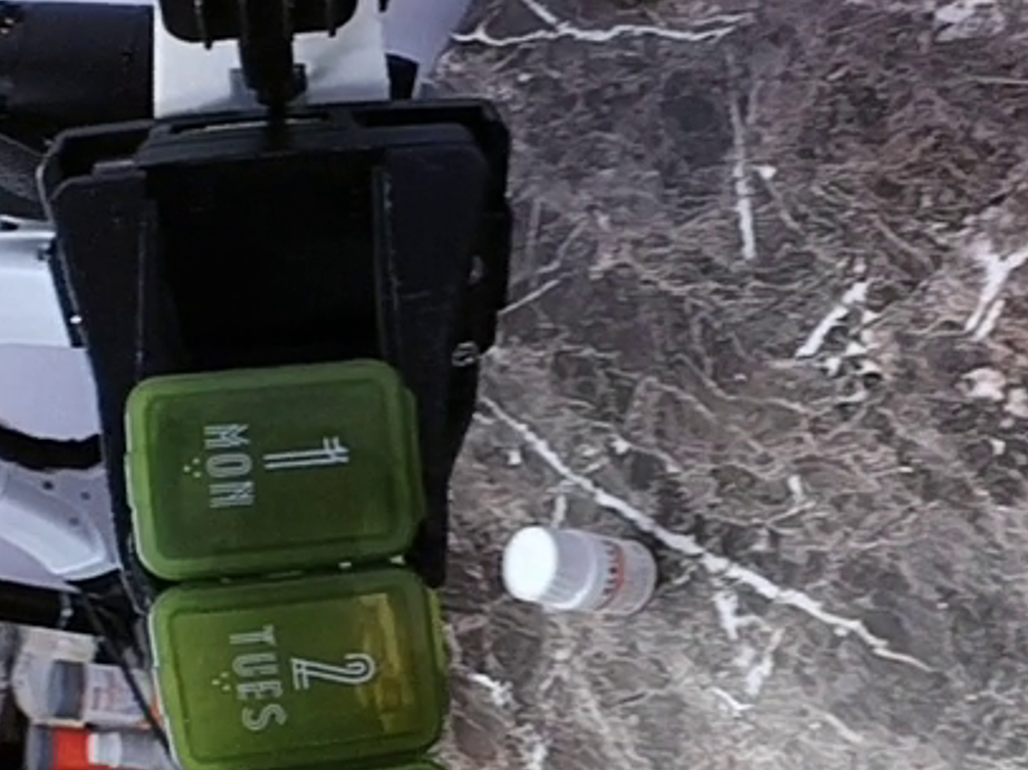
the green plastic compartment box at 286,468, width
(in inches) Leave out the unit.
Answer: 1.1
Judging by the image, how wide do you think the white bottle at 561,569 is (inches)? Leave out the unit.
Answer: 1.2
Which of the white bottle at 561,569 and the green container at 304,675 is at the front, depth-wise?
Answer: green container
